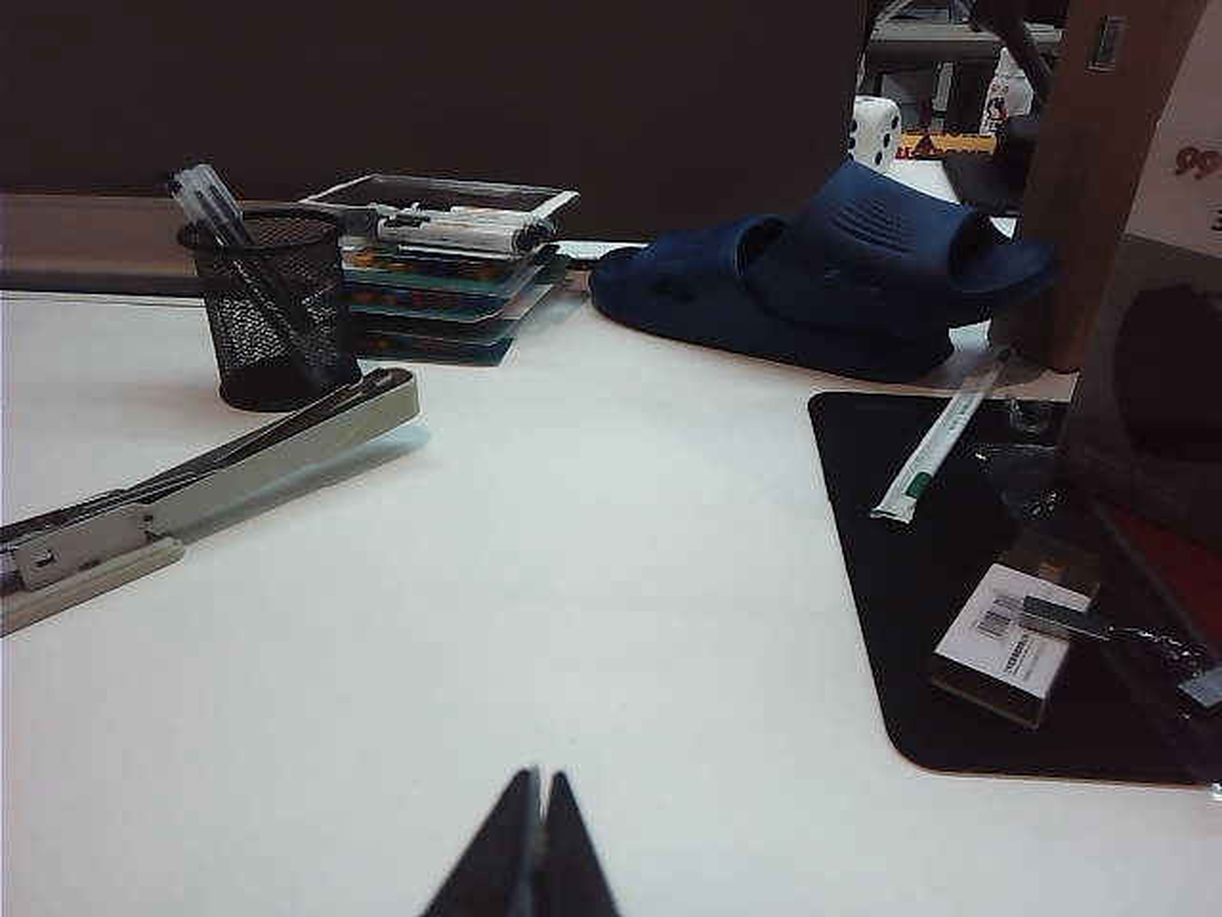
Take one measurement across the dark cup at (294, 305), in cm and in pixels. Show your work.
Actual size ≈ 7.6 cm
Endpoints: (211, 324), (343, 294)
Size in pixels = sqrt((343 - 211)^2 + (324 - 294)^2) = 135 px
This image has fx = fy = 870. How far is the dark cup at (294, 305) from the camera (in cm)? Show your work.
Distance = focal length * actual size / size in pixels = 870 * 7.6 / 135 = 49.0 cm
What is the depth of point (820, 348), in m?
0.566
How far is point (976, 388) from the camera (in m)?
0.529
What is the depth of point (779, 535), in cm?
40.6
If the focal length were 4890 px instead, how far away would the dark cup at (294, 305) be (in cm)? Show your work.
Distance = focal length * actual size / size in pixels = 4890 * 7.6 / 135 = 275.3 cm
